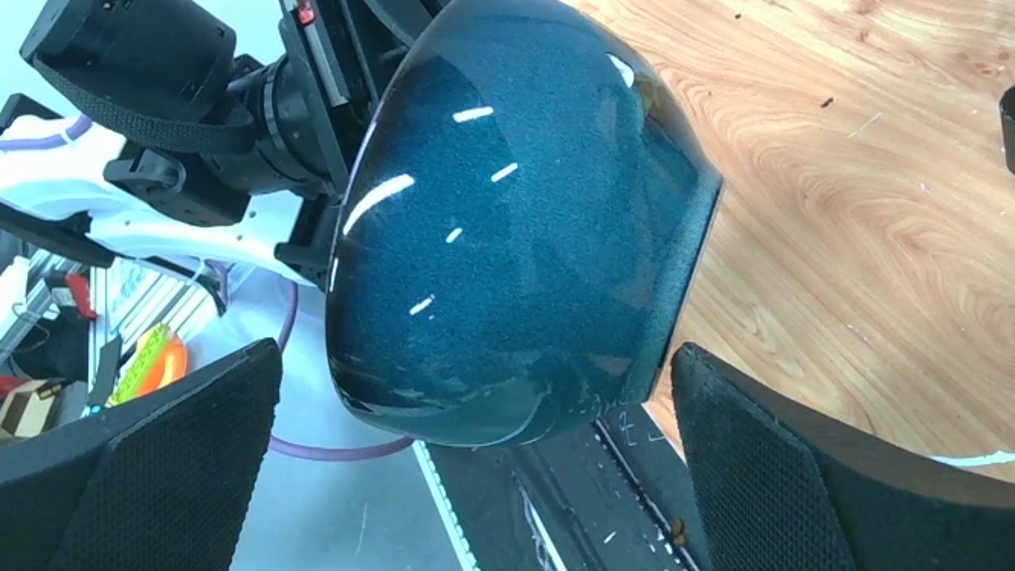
- Does the dark blue bowl measure less than 0.03 meters from side to side?
- No
- What is the distance between the camera and the dark blue bowl?
- The camera is 0.125 meters from the dark blue bowl.
